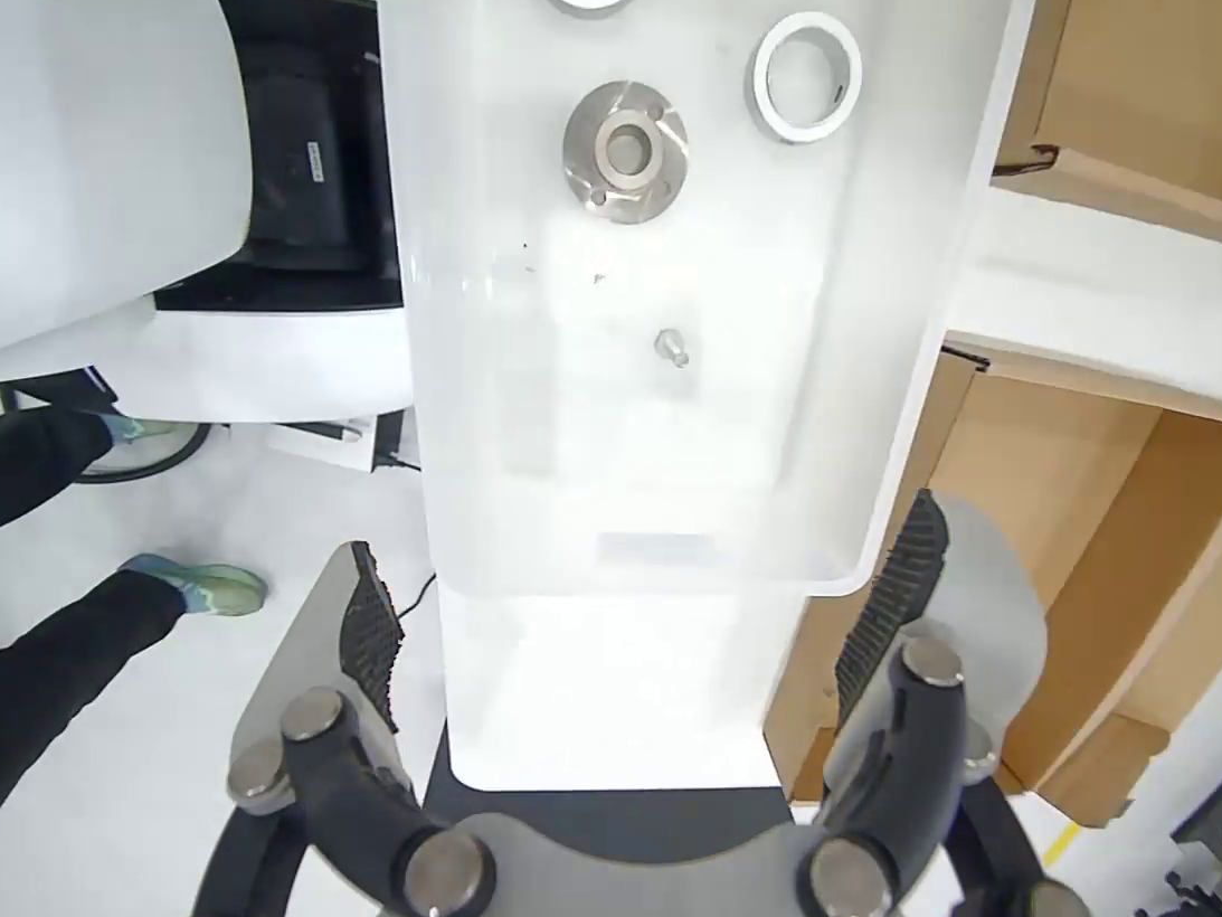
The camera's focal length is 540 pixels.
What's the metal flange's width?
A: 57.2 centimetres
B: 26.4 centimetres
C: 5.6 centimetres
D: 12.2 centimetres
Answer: C
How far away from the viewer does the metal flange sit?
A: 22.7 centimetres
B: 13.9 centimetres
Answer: A
